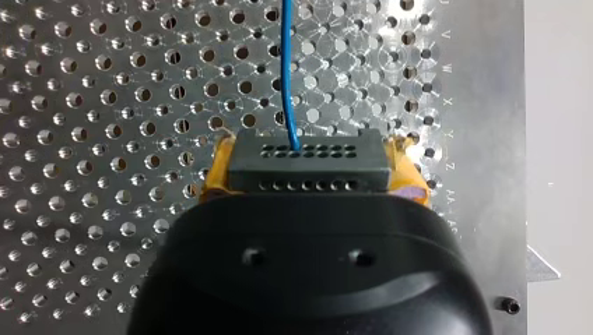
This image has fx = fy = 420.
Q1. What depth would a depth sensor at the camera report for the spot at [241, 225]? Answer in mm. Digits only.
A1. 80

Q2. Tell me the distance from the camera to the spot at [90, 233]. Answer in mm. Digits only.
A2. 258

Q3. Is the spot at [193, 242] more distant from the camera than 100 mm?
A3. no

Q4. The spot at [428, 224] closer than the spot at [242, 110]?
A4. yes

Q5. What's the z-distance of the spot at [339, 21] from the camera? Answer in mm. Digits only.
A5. 249

